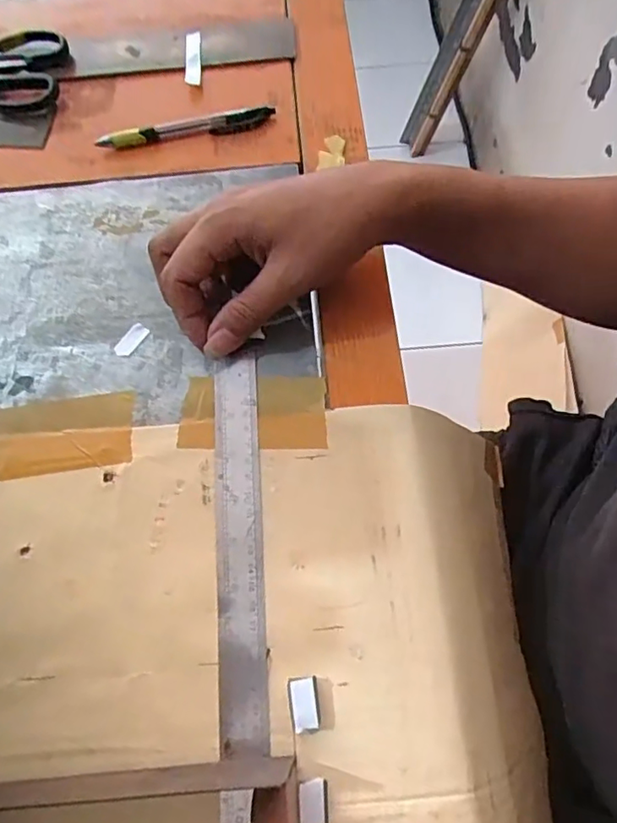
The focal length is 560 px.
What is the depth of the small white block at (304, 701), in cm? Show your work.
Edges: (301, 677), (307, 733)
True size across the line of sight ≈ 2.8 cm
Apparent size = sqrt((307 - 301)^2 + (733 - 677)^2) = 56 px
Depth = focal length * true size / apparent size = 560 * 2.8 / 56 = 28.0 cm
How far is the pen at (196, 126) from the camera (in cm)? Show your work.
Edges: (96, 146), (275, 113)
True size across the line of sight ≈ 13.7 cm
Apparent size = sqrt((275 - 96)^2 + (146 - 113)^2) = 182 px
Depth = focal length * true size / apparent size = 560 * 13.7 / 182 = 42.2 cm
